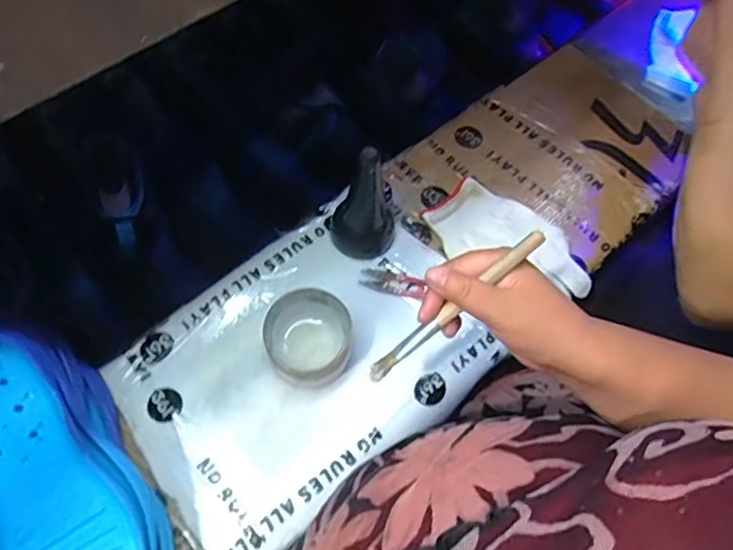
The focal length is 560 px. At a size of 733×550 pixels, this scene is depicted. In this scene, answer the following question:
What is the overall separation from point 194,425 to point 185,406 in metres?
0.02

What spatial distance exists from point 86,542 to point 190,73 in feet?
1.96

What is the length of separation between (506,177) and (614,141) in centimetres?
16.4

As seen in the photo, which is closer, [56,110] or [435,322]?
[435,322]

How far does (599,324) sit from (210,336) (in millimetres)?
363

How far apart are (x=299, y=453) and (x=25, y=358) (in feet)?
0.80

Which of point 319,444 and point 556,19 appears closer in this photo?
point 319,444

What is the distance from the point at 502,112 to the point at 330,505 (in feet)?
1.68

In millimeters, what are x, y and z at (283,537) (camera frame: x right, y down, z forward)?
(-73, 230, 488)

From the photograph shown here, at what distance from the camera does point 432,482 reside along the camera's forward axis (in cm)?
36.5

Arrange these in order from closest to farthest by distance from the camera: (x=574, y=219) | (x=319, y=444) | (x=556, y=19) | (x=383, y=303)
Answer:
(x=319, y=444), (x=383, y=303), (x=574, y=219), (x=556, y=19)

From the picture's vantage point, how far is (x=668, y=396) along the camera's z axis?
1.223 ft

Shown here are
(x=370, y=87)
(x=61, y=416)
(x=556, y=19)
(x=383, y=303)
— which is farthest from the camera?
(x=556, y=19)

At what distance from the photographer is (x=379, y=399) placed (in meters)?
0.54

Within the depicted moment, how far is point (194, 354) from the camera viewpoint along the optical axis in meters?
0.55

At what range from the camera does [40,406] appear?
0.41 m

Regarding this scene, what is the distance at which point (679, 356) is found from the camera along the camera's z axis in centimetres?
39.1

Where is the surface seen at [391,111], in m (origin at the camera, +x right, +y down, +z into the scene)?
(0.034, -0.224, 0.768)

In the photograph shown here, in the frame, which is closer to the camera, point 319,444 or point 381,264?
point 319,444

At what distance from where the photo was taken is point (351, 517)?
1.246 feet

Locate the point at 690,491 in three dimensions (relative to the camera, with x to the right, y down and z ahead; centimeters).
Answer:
(13.8, 9.2, 23.9)

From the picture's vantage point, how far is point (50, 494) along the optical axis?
1.338 feet

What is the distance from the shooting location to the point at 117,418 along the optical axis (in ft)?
1.71
